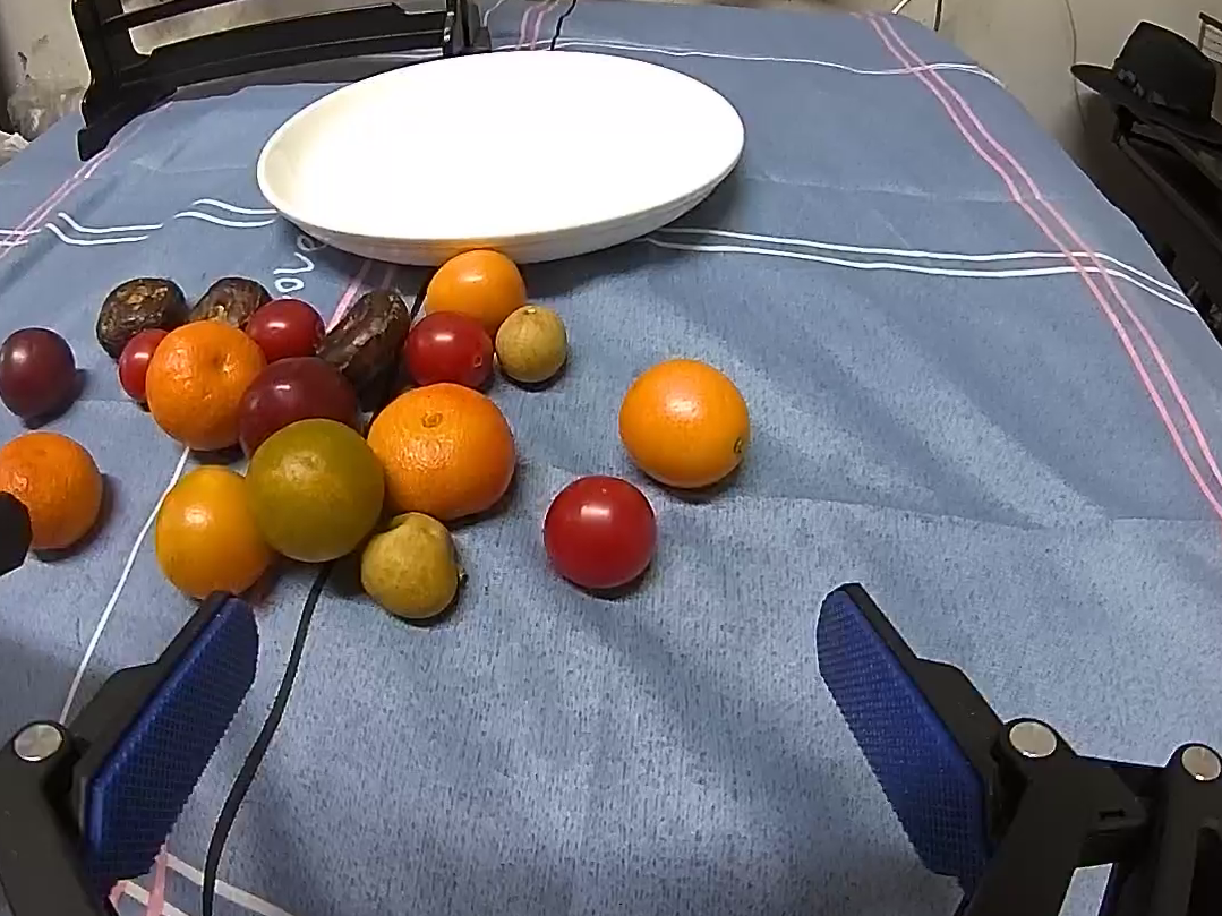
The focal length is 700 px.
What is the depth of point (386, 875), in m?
0.129
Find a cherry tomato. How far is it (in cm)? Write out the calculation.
Pixel: (600, 530)
Edges: (600, 476), (600, 595)
Size in pixels = 595 - 476 = 119 px
Physical size ≈ 3.1 cm
Depth = focal length · physical size / size in pixels = 700 · 3.1 / 119 = 18.2 cm
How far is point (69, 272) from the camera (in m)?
0.339
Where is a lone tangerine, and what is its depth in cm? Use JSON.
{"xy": [49, 486], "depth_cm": 18.7}
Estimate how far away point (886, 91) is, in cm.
45.4
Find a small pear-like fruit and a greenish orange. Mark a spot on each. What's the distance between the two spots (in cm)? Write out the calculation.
Small pear-like fruit: at (410, 563), depth ≈ 17.3 cm
Greenish orange: at (314, 486), depth ≈ 16.4 cm
Offset across the image ≈ 3.0 cm
Depth offset = 17.3 - 16.4 = 0.9 cm
Straight-line distance = √(offset across the image² + depth offset²) = √(3.0² + 0.9²) = 3.1 cm
